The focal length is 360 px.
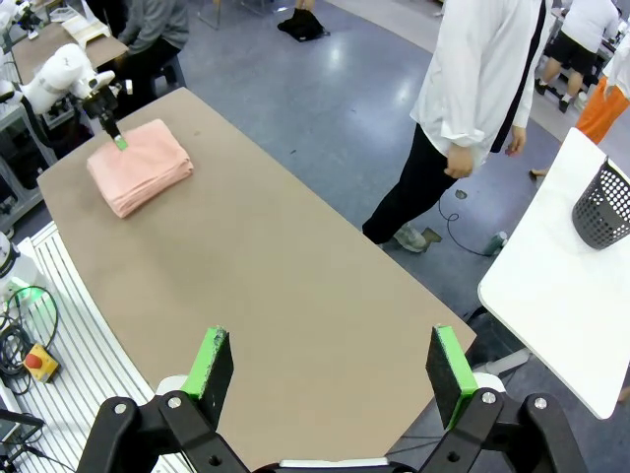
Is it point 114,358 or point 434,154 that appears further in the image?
point 434,154

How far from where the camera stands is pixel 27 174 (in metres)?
1.68

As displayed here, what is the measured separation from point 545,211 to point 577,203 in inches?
6.02

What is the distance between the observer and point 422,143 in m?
1.09

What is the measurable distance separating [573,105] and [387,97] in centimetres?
249.6

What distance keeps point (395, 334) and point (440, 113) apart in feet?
2.00

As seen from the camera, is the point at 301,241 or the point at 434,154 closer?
the point at 301,241

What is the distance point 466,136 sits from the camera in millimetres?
848

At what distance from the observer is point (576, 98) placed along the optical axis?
302.3cm

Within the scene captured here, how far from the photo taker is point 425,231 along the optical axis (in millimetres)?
1994

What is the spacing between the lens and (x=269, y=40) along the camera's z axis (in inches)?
114.24

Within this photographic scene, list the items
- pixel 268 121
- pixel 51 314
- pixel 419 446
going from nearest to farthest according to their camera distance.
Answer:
1. pixel 51 314
2. pixel 419 446
3. pixel 268 121

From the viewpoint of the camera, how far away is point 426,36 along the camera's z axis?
10.927 feet

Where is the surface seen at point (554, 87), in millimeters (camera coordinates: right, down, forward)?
(2693, -1769, 3114)

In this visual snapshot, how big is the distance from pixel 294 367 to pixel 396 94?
251.6 centimetres

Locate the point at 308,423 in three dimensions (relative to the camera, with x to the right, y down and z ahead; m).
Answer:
(-0.016, 0.353, 0.641)

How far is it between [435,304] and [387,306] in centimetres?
12.0

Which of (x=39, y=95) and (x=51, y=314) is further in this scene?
(x=51, y=314)

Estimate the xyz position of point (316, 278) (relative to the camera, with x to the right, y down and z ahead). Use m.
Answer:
(-0.001, 0.078, 0.801)

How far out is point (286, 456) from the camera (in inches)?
23.69

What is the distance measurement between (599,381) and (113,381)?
131.3 centimetres

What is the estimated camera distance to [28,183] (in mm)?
1720

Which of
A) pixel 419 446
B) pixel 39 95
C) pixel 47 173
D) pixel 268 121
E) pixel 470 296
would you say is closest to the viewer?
pixel 39 95
